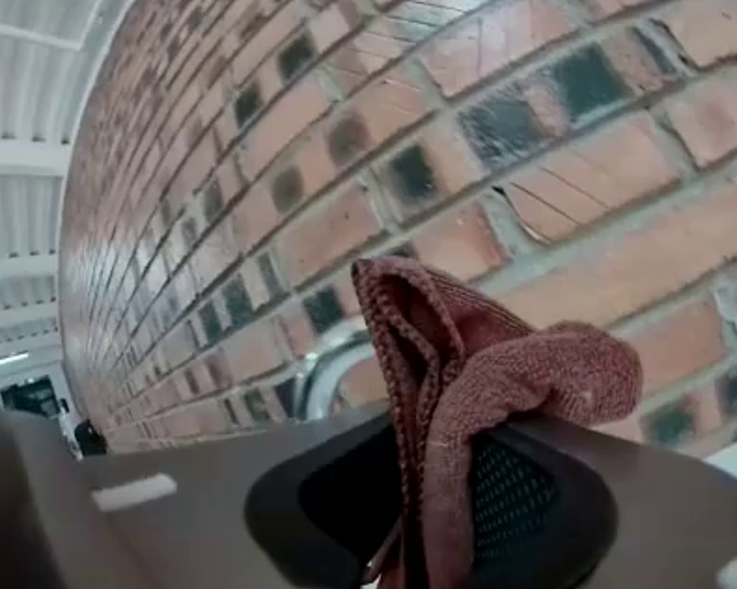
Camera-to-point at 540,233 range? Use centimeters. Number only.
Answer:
15.3
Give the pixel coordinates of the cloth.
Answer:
465,390
